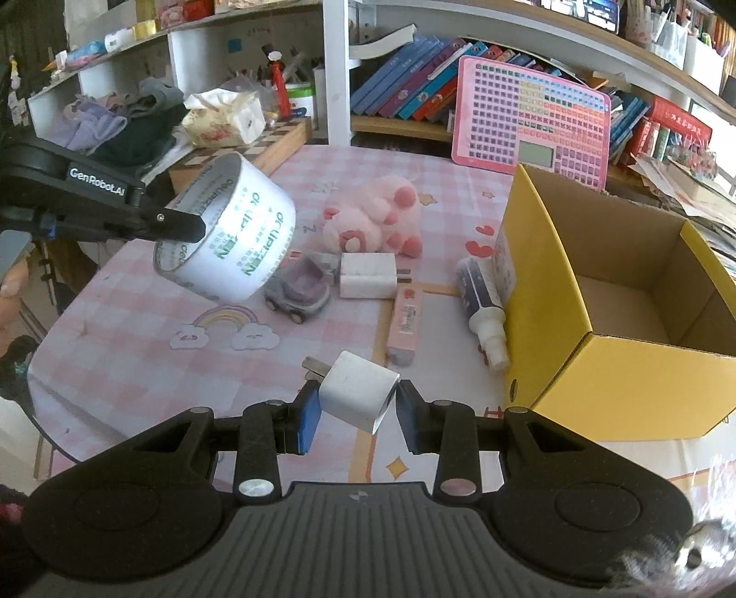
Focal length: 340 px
Let me check the distance from the spot at (465, 181) to the spot at (131, 293).
A) 247.5 centimeters
B) 145.2 centimeters
C) 50.0 centimeters
D) 85.2 centimeters
-> C
What's the range from the camera to the spot at (378, 109)?
A) 62.2 centimeters
B) 28.6 centimeters
-> A
distance from camera to the spot at (126, 140)?
A) 23.4 centimeters
B) 191.0 centimeters
C) 47.1 centimeters
D) 94.8 centimeters
-> C
Okay, the spot at (131, 293) versus the spot at (546, 254): which one's closer to the camera?
A) the spot at (131, 293)
B) the spot at (546, 254)
-> B
Please tell me the depth of the spot at (276, 260) as seen from the camera.
A) 30.8 centimeters
B) 17.6 centimeters
-> B
Of the spot at (545, 180) and the spot at (465, 181), which one is farther from the camera?
A) the spot at (545, 180)
B) the spot at (465, 181)
-> B
How far does the spot at (126, 140) sit from the spot at (546, 254)?
A) 33.4 centimeters
B) 66.5 centimeters
-> B
